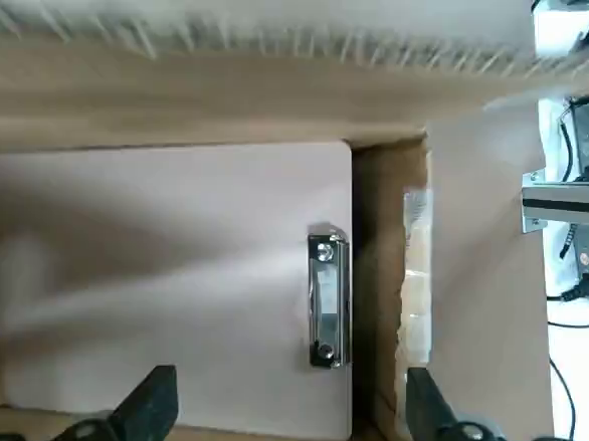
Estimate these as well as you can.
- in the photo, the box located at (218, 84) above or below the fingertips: above
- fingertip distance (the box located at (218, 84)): 10.9 centimeters
